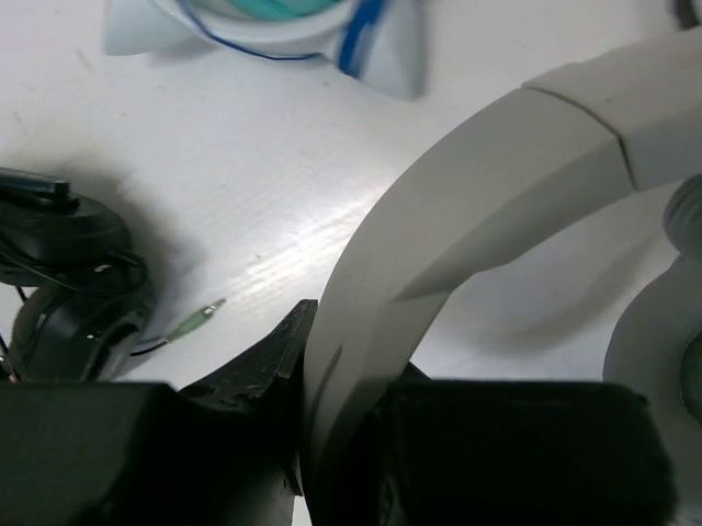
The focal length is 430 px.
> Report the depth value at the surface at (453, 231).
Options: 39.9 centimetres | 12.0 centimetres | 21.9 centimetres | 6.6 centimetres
6.6 centimetres
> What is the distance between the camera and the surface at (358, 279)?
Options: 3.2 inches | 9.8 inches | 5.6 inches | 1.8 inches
3.2 inches
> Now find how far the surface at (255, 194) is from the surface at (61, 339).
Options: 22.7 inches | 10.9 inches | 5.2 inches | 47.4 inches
5.2 inches
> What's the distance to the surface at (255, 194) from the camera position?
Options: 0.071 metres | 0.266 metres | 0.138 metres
0.266 metres
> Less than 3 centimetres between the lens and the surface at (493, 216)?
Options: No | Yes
No
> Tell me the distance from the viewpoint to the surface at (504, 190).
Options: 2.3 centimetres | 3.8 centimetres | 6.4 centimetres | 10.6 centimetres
6.4 centimetres
